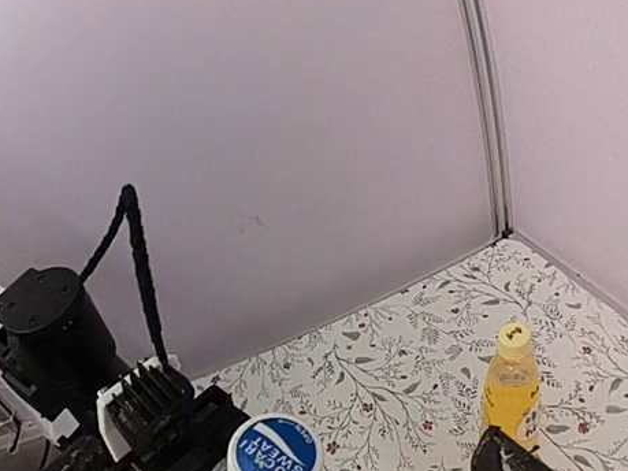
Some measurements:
Suppose the picture is spun 180°: on which side of the blue-white cap at 275,455 does the yellow bottle at 513,373 land, left or right?
Answer:
left
Suppose a detector swapped the horizontal pixel positions of the yellow bottle at 513,373 and the blue-white cap at 275,455, with x growing rightward. Would the x-value it gives the yellow bottle at 513,373 be too small or too large?
Answer:
too small
